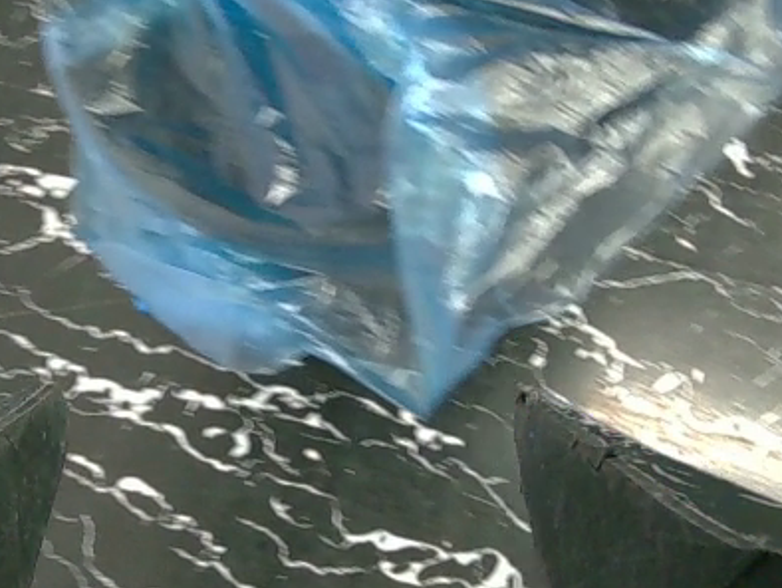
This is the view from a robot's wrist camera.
How far to the side of the end effector does the blue wad lie?
(A) right 0.027 meters (B) left 0.027 meters
A
what is distance of the blue wad to the camera
(A) 0.216 meters (B) 0.331 meters (C) 0.141 meters
A
